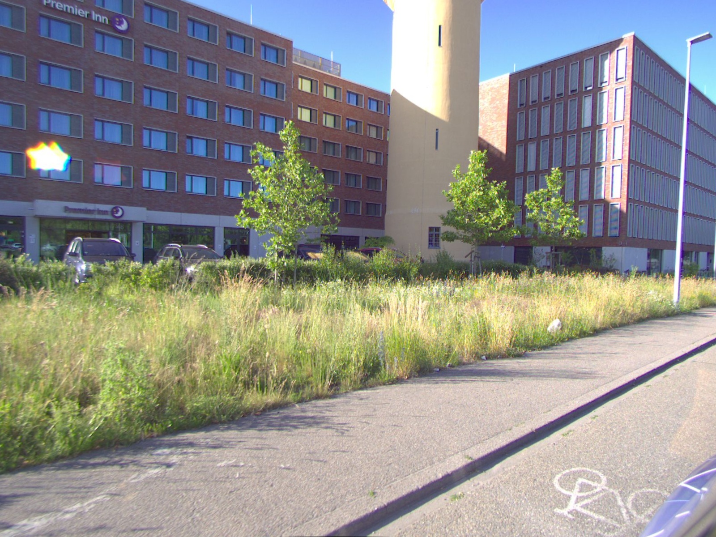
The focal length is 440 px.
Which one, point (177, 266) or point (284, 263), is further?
point (284, 263)

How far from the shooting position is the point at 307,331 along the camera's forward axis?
6.98 m

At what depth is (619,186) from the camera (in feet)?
136

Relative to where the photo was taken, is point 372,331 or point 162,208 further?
point 162,208

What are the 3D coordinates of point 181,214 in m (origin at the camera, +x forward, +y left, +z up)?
(34.64, 14.08, 4.13)

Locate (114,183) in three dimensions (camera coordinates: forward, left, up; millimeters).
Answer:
(31400, 17719, 5911)

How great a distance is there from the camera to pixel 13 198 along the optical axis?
1087 inches

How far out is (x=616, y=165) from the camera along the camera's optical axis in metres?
41.7

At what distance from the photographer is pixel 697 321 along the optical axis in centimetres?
1228

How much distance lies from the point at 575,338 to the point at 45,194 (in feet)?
107

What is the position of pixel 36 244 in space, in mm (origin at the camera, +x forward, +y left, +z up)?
(28552, 21355, 1517)

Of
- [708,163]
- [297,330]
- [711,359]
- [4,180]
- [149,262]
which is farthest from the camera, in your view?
[708,163]

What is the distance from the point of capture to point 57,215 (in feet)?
90.6

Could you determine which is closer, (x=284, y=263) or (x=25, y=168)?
(x=284, y=263)

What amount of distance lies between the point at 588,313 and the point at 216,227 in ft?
103

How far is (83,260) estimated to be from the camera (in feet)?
42.3

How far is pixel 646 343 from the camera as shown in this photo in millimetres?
8609

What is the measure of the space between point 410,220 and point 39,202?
2806cm

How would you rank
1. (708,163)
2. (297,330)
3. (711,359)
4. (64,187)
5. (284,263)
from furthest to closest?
(708,163) → (64,187) → (284,263) → (711,359) → (297,330)

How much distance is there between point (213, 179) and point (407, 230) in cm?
1741

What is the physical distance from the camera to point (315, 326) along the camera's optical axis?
6.39m

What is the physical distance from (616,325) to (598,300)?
3.11ft

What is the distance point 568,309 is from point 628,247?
36.3m
